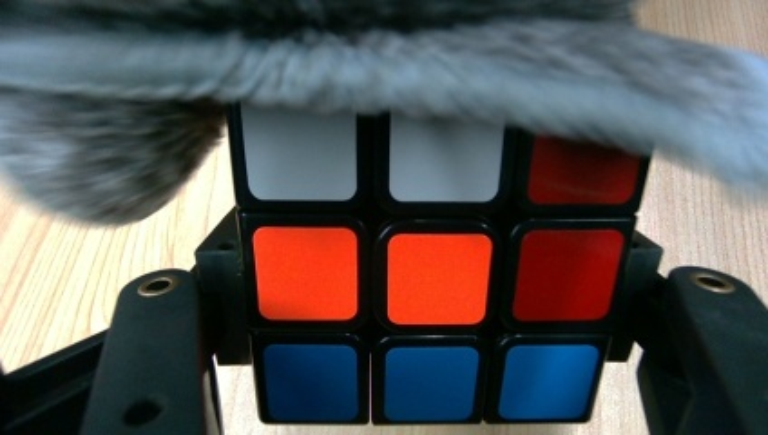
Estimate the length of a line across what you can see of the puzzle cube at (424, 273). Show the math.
Real size ≈ 6.3 cm
Edge pixels: (243, 263), (620, 285)
Size in pixels = √((620 − 243)² + (285 − 263)²) = 378 px
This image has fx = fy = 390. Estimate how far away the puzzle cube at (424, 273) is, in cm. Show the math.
Distance from the camera = focal length × real size ÷ size in pixels = 390 × 6.3 ÷ 378 = 6.5 cm
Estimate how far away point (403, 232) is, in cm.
6.2
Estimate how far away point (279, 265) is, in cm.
6.5
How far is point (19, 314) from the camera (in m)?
0.177
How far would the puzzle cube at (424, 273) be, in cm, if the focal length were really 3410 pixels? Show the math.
Distance from the camera = focal length × real size ÷ size in pixels = 3410 × 6.3 ÷ 378 = 56.8 cm
